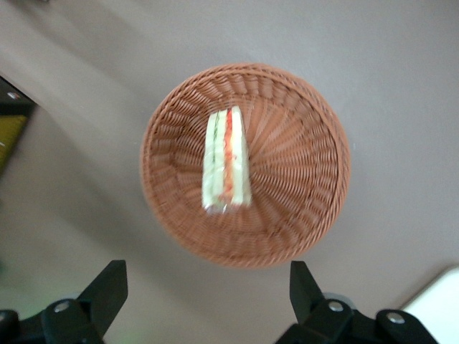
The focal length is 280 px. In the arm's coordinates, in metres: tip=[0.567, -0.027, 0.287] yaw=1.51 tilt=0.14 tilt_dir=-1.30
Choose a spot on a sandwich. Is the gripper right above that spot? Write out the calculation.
Sandwich: pixel (226, 161)
Where the gripper would land: (238, 191)
Error right in the image ≈ -0.017 m
Error up in the image ≈ 0.031 m
Image right, in the arm's axes = (cos(yaw), sin(yaw)) = (cos(1.51), sin(1.51)) = (0.061, 0.998)
Image up, in the arm's axes = (-sin(yaw), cos(yaw)) = (-0.998, 0.061)
Move = error right × image right + error up × image up = -0.017 × (0.061, 0.998) + 0.031 × (-0.998, 0.061) = (-0.032, -0.015) m
New position = tip + move = (0.567, -0.027) + (-0.032, -0.015) = (0.535, -0.042) m
Distance to move = √((-0.032)² + (-0.015)²) = 0.035 m
Lined up (within 0.02 m)? 0.035 ≥ 0.02, so no
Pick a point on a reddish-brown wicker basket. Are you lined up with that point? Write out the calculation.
Reddish-brown wicker basket: pixel (301, 215)
Where the gripper would land: (238, 191)
Error right in the image ≈ 0.085 m
Error up in the image ≈ -0.062 m
Image right, in the arm's axes = (cos(yaw), sin(yaw)) = (cos(1.51), sin(1.51)) = (0.061, 0.998)
Image up, in the arm's axes = (-sin(yaw), cos(yaw)) = (-0.998, 0.061)
Move = error right × image right + error up × image up = 0.085 × (0.061, 0.998) + (-0.062) × (-0.998, 0.061) = (0.067, 0.081) m
New position = tip + move = (0.567, -0.027) + (0.067, 0.081) = (0.634, 0.054) m
Distance to move = √(0.067² + 0.081²) = 0.105 m
Lined up (within 0.02 m)? 0.105 ≥ 0.02, so no
